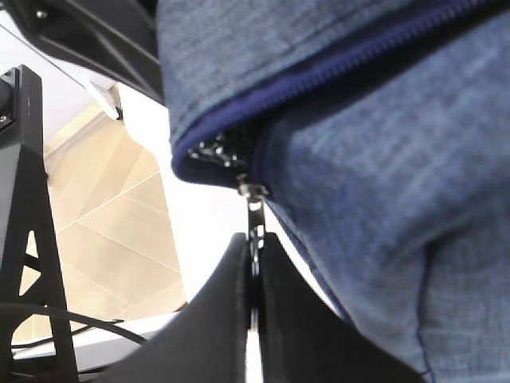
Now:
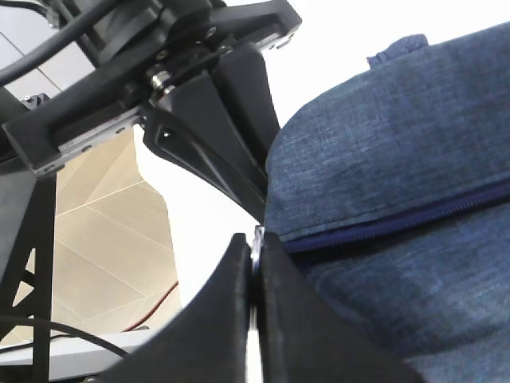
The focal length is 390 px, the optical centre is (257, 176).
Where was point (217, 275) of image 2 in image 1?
on the gripper
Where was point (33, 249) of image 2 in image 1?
[31, 232]
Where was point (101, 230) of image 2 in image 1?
[139, 218]
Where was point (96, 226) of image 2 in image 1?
[134, 214]
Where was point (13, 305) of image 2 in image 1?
[21, 293]
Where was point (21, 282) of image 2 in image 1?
[25, 267]
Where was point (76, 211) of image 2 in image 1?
[114, 201]
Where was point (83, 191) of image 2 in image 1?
[118, 182]
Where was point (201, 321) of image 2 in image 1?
on the gripper
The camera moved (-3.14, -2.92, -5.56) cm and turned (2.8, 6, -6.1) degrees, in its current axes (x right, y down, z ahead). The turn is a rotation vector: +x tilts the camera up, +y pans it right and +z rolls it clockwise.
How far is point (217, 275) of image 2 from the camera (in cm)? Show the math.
Match in image 1: it moves with the camera, so can't triangulate
Estimated depth ~ 9.1 cm
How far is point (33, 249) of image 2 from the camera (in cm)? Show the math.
Match in image 1: (31, 232)
Lens distortion: small
Corrected for the turn = (31, 232) rotated by (-2.8, -6, 6.1) degrees = (-35, 228)
Parallax in x = -35 - 33 = -68 px
Pixels from centre = -35 - 257 = -292 px
Depth = (focal length * move right - pixels from centre * move ahead) / parallax = (390 * (-3.14) - (-292) * (-5.56)) / (-68) = (-1224.6 - 1623.52) / (-68) = -2848.12 / (-68) = 41.9 cm
